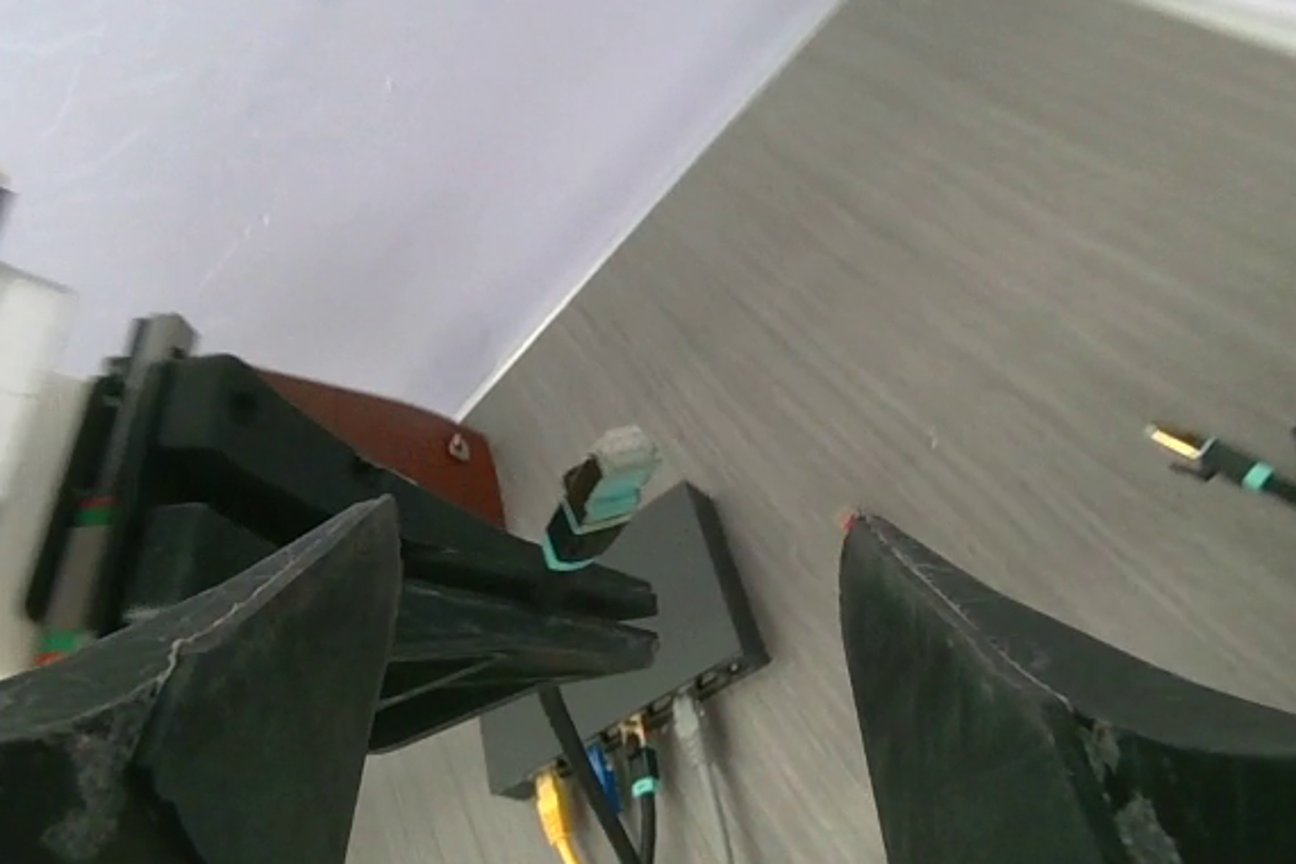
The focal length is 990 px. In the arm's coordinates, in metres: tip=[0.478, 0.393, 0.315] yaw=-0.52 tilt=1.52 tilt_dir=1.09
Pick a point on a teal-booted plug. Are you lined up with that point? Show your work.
Teal-booted plug: pixel (605, 485)
Going straight down, the gripper lands at: (1102, 858)
Gap right in the image ≈ -0.014 m
Gap up in the image ≈ 0.020 m
Image right, in the arm's axes = (cos(yaw), sin(yaw)) = (cos(-0.52), sin(-0.52)) = (0.868, -0.497)
Image up, in the arm's axes = (-sin(yaw), cos(yaw)) = (0.497, 0.868)
Move = gap right × image right + gap up × image up = -0.014 × (0.868, -0.497) + 0.020 × (0.497, 0.868) = (-0.002, 0.024) m
New position = tip + move = (0.478, 0.393) + (-0.002, 0.024) = (0.476, 0.417) m
Length of the move = √((-0.002)² + 0.024²) = 0.024 m
Lined up (within 0.02 m)? 0.024 ≥ 0.02, so no
